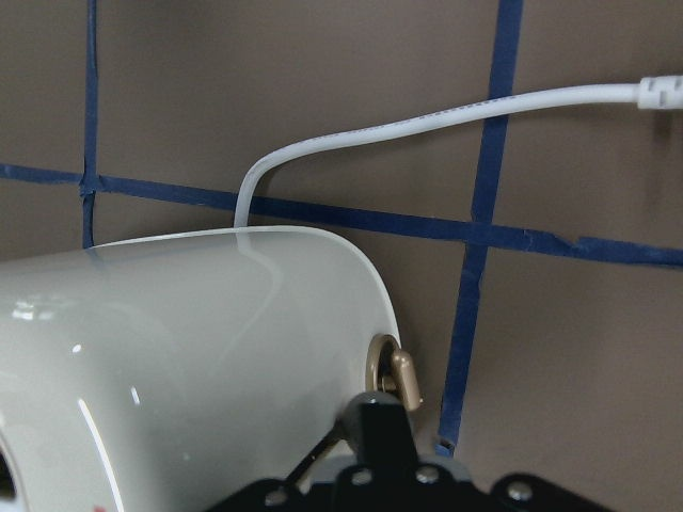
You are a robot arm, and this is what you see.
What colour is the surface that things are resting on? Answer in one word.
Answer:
Brown
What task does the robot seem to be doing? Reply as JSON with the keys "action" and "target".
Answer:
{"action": "reaching for or operating", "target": "bronze-coloured lever on the glossy white appliance"}
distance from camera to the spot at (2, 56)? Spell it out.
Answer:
Thirty-three centimetres
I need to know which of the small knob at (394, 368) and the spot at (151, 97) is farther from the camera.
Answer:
The spot at (151, 97)
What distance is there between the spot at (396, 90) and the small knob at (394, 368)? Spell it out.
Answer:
Thirteen centimetres
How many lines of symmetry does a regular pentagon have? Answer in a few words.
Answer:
Five lines of symmetry
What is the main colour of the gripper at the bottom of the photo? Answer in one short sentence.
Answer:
The gripper is mostly black.
